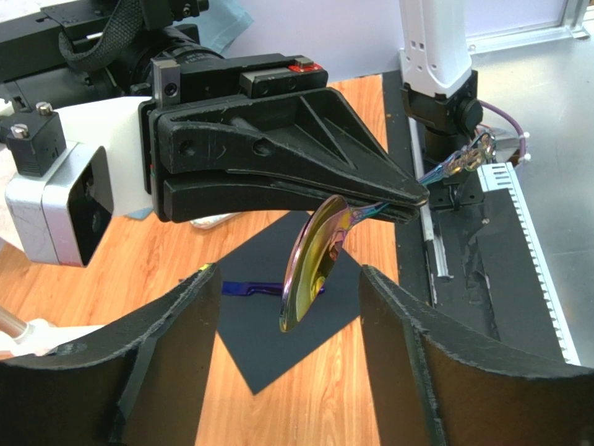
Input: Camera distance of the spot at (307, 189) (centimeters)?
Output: Approximately 19.6 cm.
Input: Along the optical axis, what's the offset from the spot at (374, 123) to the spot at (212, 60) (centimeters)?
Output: Approximately -49.5 cm.
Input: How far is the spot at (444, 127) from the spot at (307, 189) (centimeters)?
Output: About 36.7 cm, straight-line.
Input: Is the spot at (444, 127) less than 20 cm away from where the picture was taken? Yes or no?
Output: No
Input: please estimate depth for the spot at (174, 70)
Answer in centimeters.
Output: 16.8 cm from the camera.
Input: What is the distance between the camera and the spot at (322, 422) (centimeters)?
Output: 42.3 cm from the camera.
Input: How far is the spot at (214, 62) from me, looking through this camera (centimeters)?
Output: Roughly 19.3 cm.
